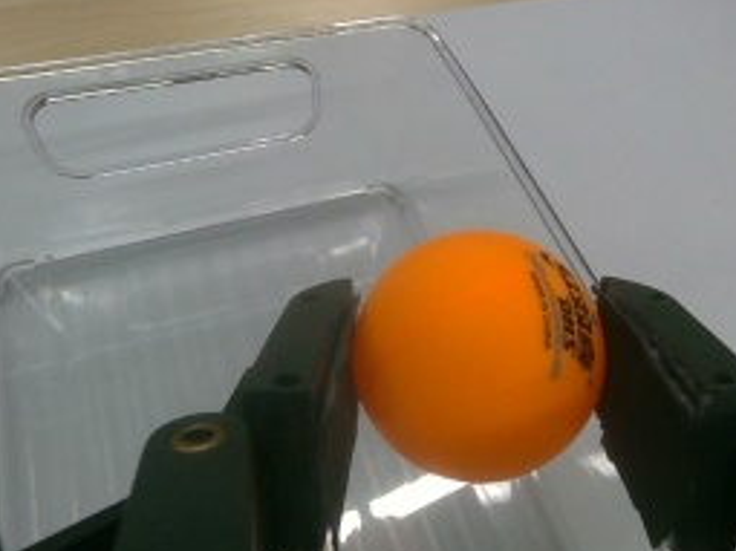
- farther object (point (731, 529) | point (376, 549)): point (376, 549)
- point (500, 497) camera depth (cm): 19.2
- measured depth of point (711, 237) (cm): 25.6
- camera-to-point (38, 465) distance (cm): 19.4
